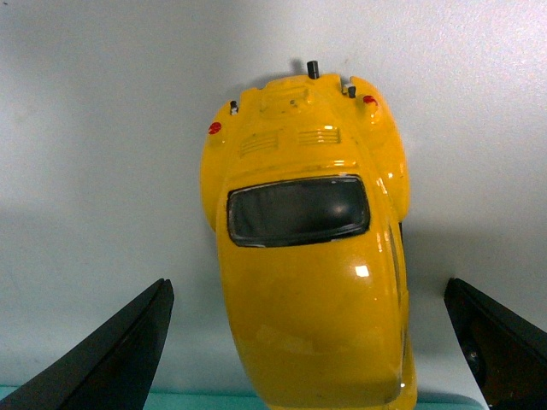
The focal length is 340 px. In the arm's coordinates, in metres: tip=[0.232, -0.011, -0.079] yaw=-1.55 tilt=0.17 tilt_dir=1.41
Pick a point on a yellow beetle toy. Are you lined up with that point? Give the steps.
Yellow beetle toy: pixel (311, 282)
Going straight down, the gripper lands at: (303, 281)
Offset right in the image ~ 0.003 m
Offset up in the image ~ 0.025 m
Image right, in the arm's axes = (cos(yaw), sin(yaw)) = (cos(-1.55), sin(-1.55)) = (0.021, -1.000)
Image up, in the arm's axes = (-sin(yaw), cos(yaw)) = (1.000, 0.021)
Move = offset right * image right + offset up * image up = 0.003 * (0.021, -1.000) + 0.025 * (1.000, 0.021) = (0.025, -0.002) m
Target = tip + move = (0.232, -0.011) + (0.025, -0.002) = (0.257, -0.013) m
Length of the move = sqrt(0.025**2 + (-0.002)**2) = 0.025 m
Lined up (within 0.02 m)? 0.025 >= 0.02, so no
